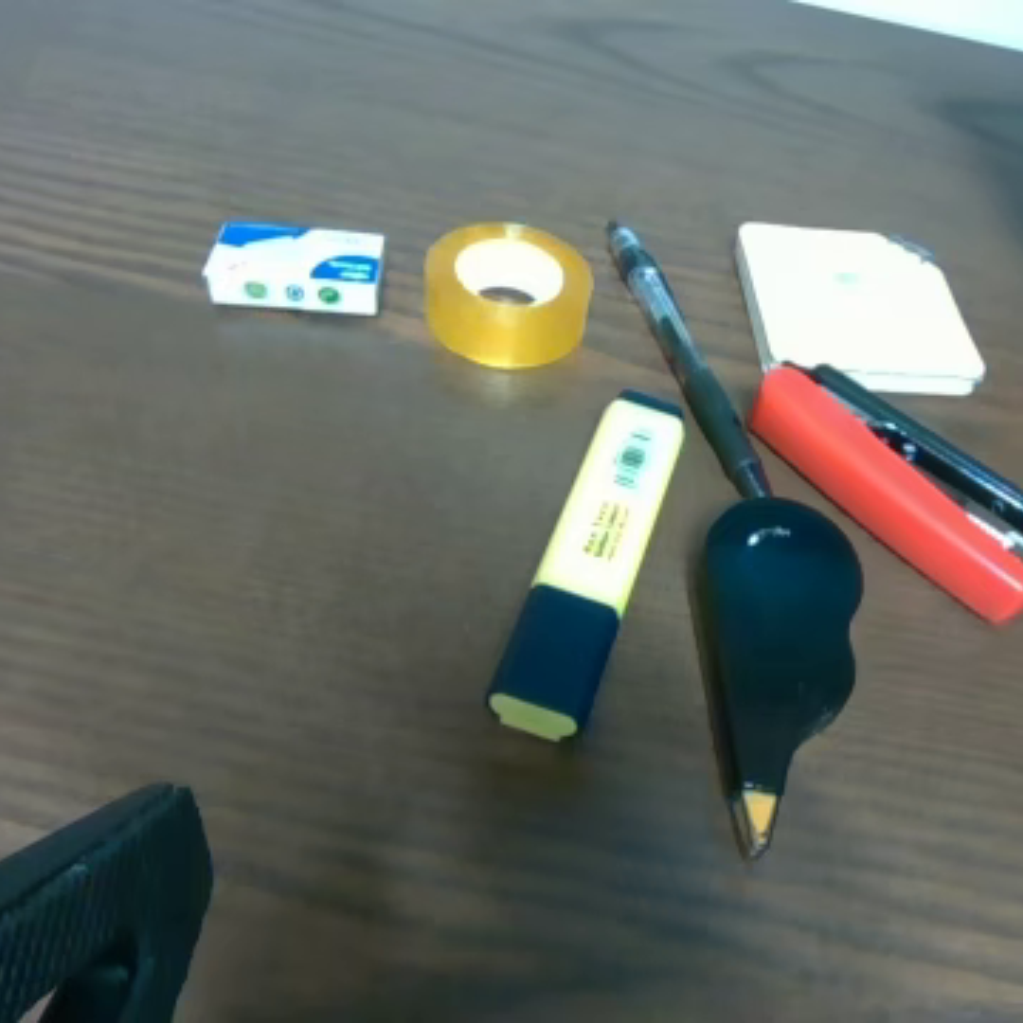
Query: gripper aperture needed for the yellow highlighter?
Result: Around 0.9 inches
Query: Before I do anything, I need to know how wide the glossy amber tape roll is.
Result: Around 2.1 inches
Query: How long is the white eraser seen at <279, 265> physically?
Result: Around 2.1 inches
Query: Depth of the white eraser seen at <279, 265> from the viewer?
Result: Around 11.5 inches
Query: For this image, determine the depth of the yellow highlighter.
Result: Around 8.6 inches
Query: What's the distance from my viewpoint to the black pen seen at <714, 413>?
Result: Around 11.6 inches
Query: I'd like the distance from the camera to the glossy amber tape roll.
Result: Around 12.3 inches
